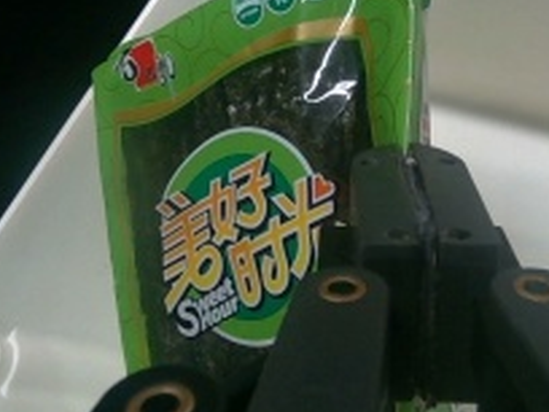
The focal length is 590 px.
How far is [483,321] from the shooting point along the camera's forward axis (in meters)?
0.074

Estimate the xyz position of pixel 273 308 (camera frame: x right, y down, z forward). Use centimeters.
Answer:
(0.0, 2.2, 12.7)

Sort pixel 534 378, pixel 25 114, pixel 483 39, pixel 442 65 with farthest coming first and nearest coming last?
1. pixel 25 114
2. pixel 442 65
3. pixel 483 39
4. pixel 534 378

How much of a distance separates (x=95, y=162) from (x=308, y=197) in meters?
0.129

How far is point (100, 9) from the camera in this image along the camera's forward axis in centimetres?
99.7

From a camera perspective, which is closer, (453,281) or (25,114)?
(453,281)

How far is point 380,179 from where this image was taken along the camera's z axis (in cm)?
9.5

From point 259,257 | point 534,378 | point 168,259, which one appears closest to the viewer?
point 534,378

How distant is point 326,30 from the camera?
0.118 metres

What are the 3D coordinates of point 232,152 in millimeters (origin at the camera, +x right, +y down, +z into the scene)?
(-9, -13, 140)

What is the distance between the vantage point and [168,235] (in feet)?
0.513

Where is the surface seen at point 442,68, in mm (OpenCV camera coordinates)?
(62, -50, 206)

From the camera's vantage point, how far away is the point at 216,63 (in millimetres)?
143

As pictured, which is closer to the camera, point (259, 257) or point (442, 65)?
point (259, 257)

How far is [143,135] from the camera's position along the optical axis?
0.165 meters

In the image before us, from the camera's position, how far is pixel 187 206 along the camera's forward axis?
0.496 feet

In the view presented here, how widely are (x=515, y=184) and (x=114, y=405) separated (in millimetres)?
168

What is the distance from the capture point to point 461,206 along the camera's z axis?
8.6 centimetres

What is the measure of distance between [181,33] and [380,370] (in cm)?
11.7

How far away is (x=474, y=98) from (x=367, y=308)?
6.37 inches

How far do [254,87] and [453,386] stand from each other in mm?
80

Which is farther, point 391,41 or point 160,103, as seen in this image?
point 160,103
